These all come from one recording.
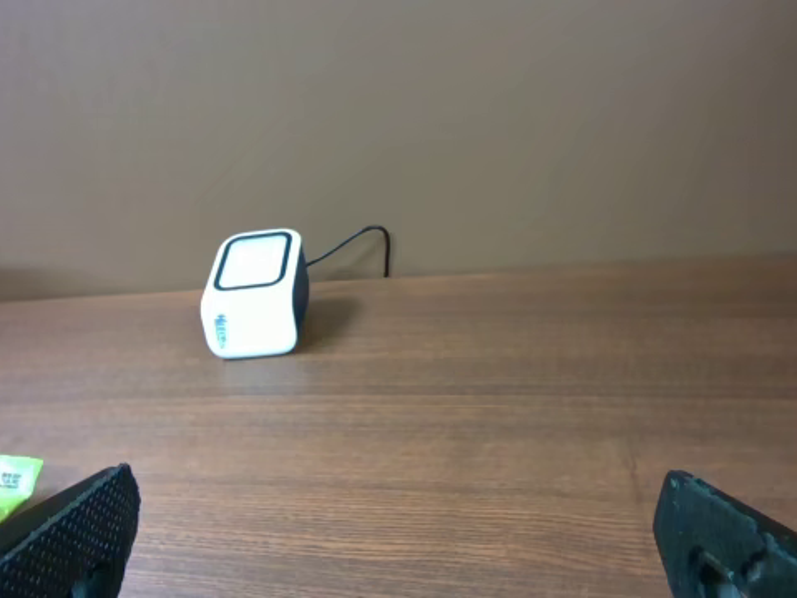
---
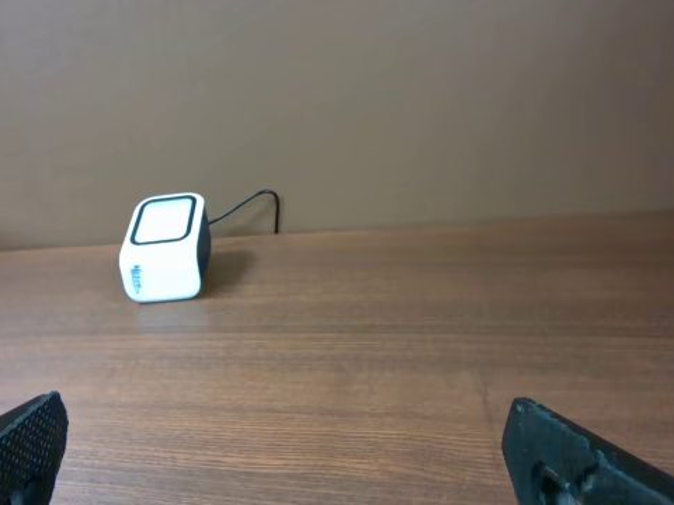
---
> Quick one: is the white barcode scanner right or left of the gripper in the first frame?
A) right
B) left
B
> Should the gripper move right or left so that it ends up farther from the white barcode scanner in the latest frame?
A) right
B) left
A
